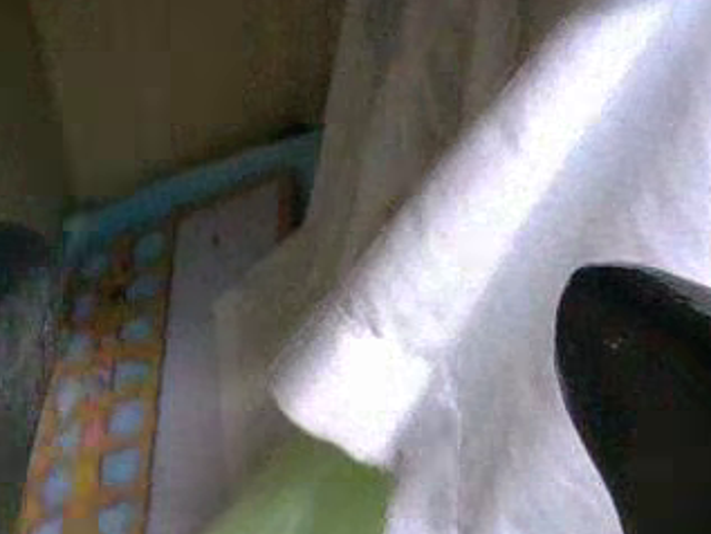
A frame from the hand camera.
Q1. Depth comparison between the colourful dotted board at <119, 523> and point <481, 227>: which is farther?
A1. The colourful dotted board at <119, 523>

Q2. What's the range from the camera to point <680, 321>?
A2. 84 mm

Q3. Give an estimate of the distance between the colourful dotted board at <119, 523> and point <651, 308>.
A3. 526 mm

Q4. Distance of point <312, 396> from the lens?
A4. 211 mm

Q5. is the camera less than 40 mm away from point <651, 308>
Answer yes or no.
A5. No

